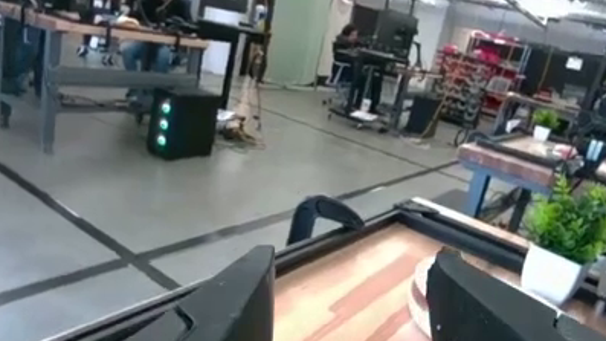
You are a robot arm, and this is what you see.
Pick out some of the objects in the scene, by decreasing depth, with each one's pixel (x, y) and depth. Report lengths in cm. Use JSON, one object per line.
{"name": "black monitor", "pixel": [396, 32], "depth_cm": 543.8}
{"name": "black computer tower", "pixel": [182, 123], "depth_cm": 379.9}
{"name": "potted green plant", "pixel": [544, 120], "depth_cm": 259.5}

